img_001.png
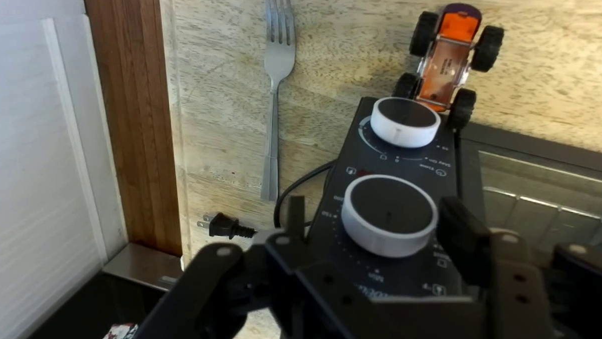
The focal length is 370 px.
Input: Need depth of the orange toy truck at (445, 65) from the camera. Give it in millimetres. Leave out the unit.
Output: 250
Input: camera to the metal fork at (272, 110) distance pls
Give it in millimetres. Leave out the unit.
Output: 325
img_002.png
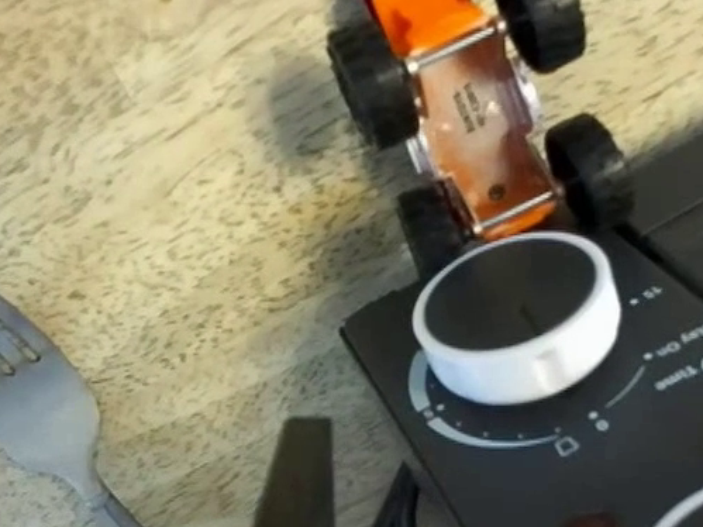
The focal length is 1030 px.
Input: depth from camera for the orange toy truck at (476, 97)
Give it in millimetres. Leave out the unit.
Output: 238
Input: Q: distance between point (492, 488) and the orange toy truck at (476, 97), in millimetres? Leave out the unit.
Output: 92
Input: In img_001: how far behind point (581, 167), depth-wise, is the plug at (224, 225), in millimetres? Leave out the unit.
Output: 174
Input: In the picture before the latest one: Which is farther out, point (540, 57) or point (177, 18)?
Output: point (177, 18)
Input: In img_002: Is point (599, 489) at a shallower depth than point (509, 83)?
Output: Yes.
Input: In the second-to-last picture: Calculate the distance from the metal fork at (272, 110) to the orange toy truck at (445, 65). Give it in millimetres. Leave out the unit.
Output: 146
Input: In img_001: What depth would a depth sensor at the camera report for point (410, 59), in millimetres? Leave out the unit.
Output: 281
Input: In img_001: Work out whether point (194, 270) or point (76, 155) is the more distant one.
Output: point (76, 155)
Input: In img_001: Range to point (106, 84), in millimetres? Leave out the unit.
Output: 1544
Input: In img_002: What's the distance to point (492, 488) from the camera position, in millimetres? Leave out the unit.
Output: 196
